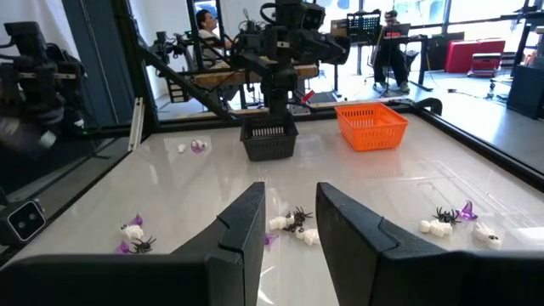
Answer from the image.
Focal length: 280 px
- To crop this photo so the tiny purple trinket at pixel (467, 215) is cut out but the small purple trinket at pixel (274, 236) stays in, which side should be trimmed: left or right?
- Right
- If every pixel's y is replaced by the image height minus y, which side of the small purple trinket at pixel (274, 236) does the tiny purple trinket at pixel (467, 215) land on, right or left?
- Right
